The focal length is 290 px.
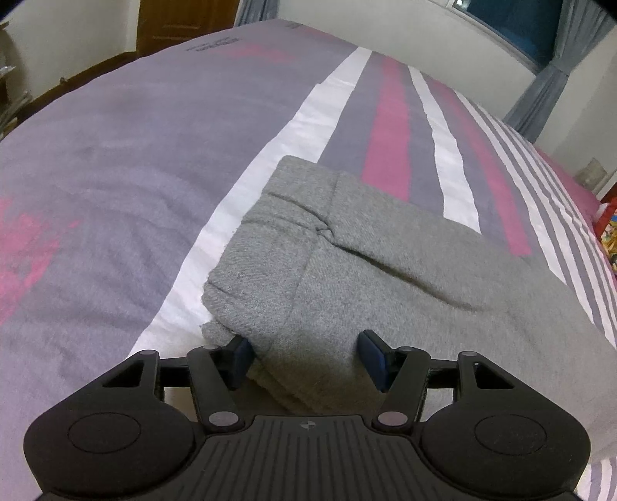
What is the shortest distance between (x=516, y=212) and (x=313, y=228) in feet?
1.259

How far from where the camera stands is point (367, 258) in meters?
0.184

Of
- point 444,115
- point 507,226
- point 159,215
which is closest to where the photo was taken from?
point 159,215

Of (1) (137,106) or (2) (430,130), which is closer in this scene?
(1) (137,106)

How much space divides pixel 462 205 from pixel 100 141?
1.338ft

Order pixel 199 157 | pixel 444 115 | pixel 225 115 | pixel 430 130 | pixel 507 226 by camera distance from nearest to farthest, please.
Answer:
pixel 199 157
pixel 225 115
pixel 507 226
pixel 430 130
pixel 444 115

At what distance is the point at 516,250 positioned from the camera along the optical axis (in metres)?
0.299

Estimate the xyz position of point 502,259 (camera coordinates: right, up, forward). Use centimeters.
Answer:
(20.5, 0.6, 25.7)

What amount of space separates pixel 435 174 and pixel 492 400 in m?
0.337

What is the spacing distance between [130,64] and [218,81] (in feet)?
0.606

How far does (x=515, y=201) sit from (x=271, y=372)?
481mm

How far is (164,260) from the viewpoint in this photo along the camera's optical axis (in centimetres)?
16.9

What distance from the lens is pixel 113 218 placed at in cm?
17.2

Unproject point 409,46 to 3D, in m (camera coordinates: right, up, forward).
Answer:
(0.605, 1.322, 1.297)

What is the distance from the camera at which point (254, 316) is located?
0.445 ft

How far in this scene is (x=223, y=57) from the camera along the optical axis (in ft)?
1.306

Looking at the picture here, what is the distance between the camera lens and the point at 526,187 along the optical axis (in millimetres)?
473

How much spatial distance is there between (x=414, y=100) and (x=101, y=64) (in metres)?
2.107

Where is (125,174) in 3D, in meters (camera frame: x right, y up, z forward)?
(-0.154, 0.075, 0.196)

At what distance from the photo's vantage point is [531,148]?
2.753 feet

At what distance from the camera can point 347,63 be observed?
1.885ft

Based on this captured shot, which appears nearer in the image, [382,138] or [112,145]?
[112,145]

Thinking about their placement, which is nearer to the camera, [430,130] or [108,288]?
[108,288]
